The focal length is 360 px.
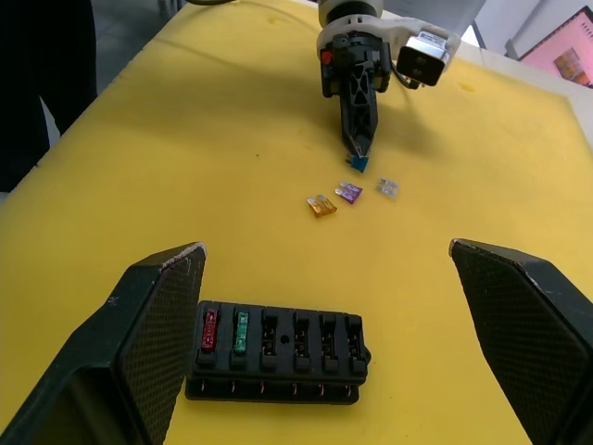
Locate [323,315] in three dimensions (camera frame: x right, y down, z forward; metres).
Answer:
(0.014, 0.052, 0.194)

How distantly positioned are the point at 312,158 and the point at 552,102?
1.476 ft

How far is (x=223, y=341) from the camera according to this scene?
17.5cm

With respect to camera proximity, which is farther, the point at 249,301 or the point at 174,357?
the point at 249,301

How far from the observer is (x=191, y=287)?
3.62 inches

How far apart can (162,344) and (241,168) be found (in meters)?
0.213

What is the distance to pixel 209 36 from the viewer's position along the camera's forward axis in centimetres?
36.6

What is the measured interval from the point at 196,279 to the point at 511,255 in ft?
0.256

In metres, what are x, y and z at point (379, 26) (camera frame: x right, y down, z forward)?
(0.073, -0.173, 0.318)

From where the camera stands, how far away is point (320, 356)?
7.13 inches

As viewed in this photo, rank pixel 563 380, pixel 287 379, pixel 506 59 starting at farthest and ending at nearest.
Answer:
pixel 506 59 > pixel 287 379 > pixel 563 380

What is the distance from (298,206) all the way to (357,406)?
0.136 metres

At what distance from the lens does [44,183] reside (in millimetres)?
224

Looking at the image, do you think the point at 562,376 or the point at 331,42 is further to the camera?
the point at 331,42

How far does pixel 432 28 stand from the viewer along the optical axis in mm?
320

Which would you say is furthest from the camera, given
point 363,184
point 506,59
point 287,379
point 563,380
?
point 506,59

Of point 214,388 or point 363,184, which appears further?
point 363,184

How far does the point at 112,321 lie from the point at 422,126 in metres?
0.374

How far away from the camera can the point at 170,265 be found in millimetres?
78

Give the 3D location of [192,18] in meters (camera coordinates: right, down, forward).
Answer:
(-0.111, -0.214, 0.378)

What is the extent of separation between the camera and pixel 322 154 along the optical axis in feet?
1.004

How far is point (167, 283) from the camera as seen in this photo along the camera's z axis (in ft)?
0.243

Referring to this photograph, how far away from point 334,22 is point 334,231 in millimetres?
199
